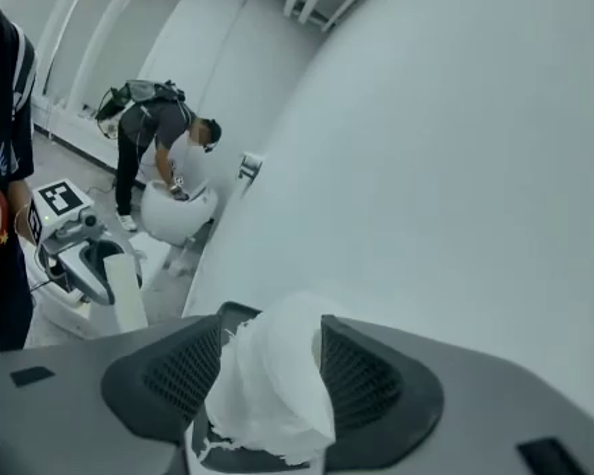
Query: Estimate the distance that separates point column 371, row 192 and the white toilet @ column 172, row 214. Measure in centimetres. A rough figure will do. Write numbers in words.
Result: one hundred fifty-one centimetres
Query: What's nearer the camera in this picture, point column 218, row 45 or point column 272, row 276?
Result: point column 272, row 276
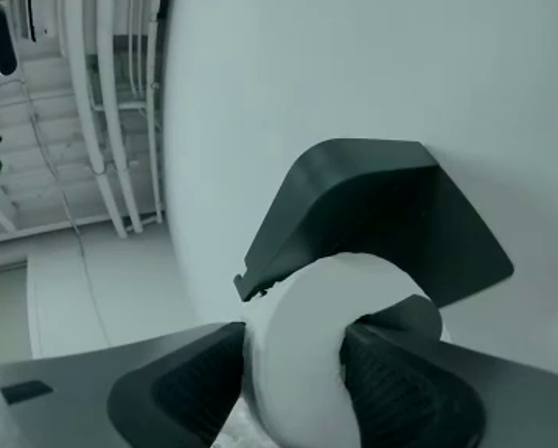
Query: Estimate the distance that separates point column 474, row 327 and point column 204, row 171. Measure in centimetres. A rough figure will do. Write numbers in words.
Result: sixty-three centimetres
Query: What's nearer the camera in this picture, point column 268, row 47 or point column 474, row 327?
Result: point column 474, row 327
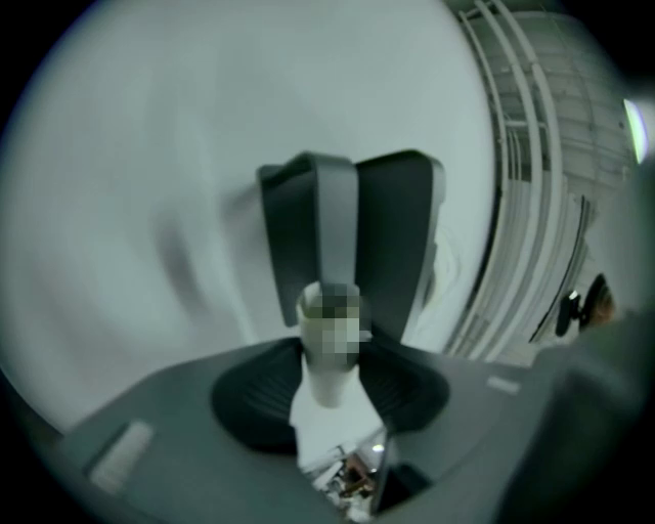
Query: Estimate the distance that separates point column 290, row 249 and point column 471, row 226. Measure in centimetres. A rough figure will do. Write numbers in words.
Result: sixty-eight centimetres
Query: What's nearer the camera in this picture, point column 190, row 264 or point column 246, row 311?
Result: point column 190, row 264
